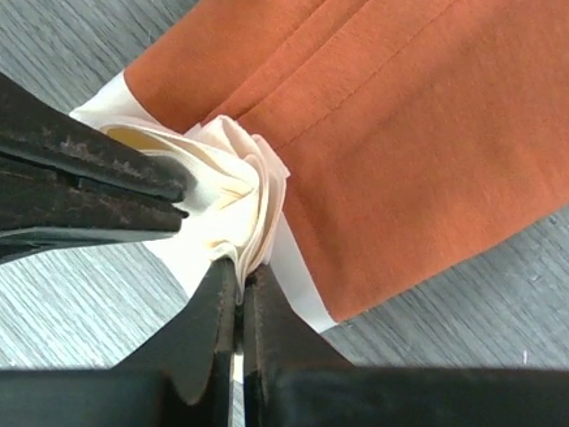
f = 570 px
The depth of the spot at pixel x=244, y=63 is 14.0 cm.
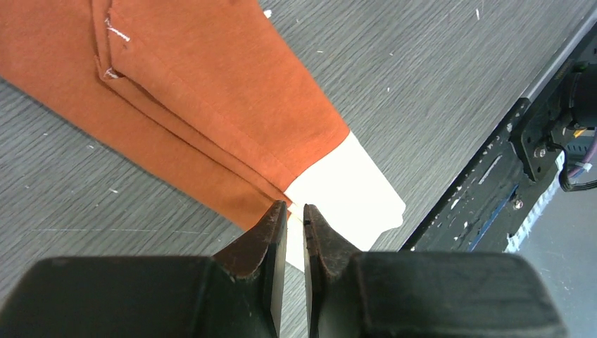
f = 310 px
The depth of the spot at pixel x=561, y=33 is 30.2 cm.
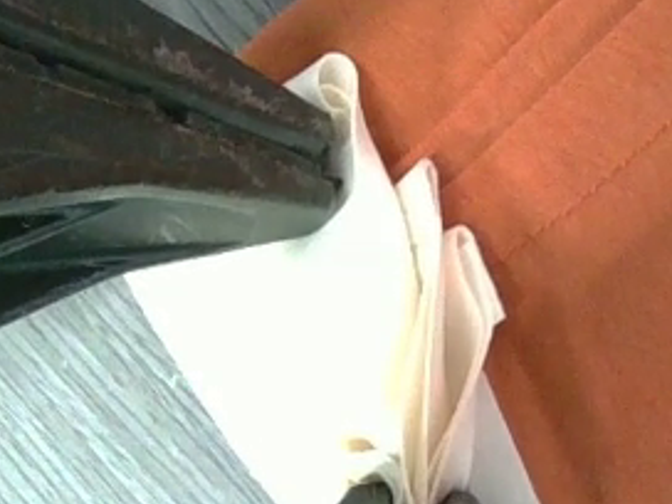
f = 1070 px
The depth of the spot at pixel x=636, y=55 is 13.0 cm.
